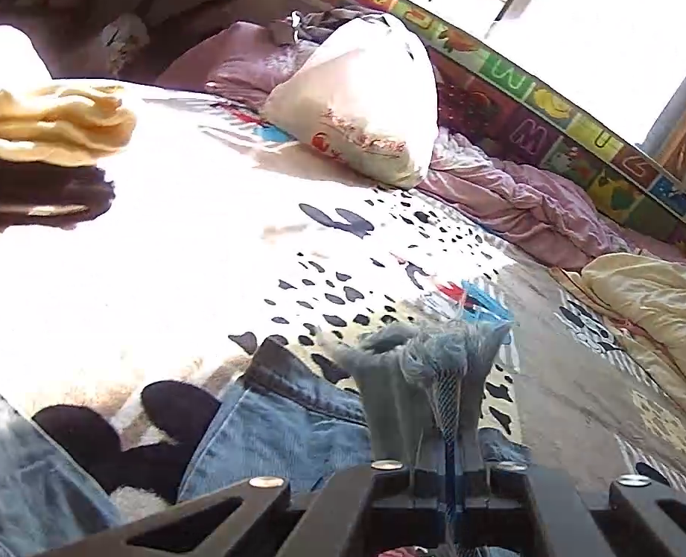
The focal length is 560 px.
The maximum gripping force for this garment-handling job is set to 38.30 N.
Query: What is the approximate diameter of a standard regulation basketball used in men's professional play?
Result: A standard men's basketball is approximately 24 centimetres in diameter.
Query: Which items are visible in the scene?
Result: The scene shows a plastic bag, denim clothing, patterned bedding, pink fabric, yellow fabric, a colourful panel with letters and part of a gripper.
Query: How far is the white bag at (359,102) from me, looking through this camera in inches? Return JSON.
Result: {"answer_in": 42.9}
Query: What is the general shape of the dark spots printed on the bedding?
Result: The dark spots are rounded and irregular, like small blots.
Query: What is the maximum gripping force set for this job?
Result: 38.30 N
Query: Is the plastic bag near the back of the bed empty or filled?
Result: The plastic bag is filled and bulging.
